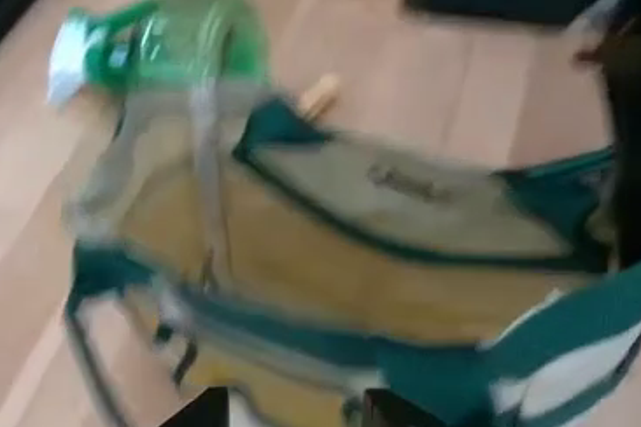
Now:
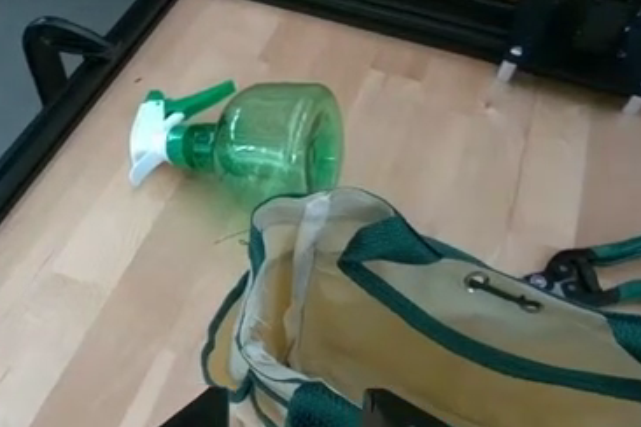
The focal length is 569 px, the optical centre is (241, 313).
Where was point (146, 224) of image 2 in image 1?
[66, 148]
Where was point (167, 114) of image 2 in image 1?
[89, 31]
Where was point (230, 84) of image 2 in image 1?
[152, 0]
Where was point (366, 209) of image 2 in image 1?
[251, 107]
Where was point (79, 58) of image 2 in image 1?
out of view
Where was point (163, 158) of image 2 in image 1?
[82, 79]
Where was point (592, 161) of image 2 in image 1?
[534, 80]
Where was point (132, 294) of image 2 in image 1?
[49, 219]
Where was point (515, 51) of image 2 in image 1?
out of view
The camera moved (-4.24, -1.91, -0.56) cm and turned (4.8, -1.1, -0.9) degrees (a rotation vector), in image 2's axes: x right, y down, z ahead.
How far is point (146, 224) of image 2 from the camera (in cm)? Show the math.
Same point in image 1: (66, 148)
Lens distortion: small
Corrected for the turn = (66, 148) rotated by (-4.8, 1.1, 0.9) degrees = (84, 197)
Disparity in x = 84 - 146 = -62 px
Pixels from centre = 84 - 241 = -157 px
Depth = (focal length · move right - pixels from centre · move ahead) / disparity = (569 · (-4.24) - (-157) · (-0.56)) / (-62) = (-2412.56 - 87.92) / (-62) = -2500.48 / (-62) = 40.3 cm
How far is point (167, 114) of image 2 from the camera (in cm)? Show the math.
Same point in image 1: (89, 31)
Lens distortion: small
Corrected for the turn = (89, 31) rotated by (-4.8, 1.1, 0.9) degrees = (110, 87)
Disparity in x = 110 - 167 = -57 px
Pixels from centre = 110 - 241 = -131 px
Depth = (focal length · move right - pixels from centre · move ahead) / disparity = (569 · (-4.24) - (-131) · (-0.56)) / (-57) = (-2412.56 - 73.36) / (-57) = -2485.92 / (-57) = 43.6 cm
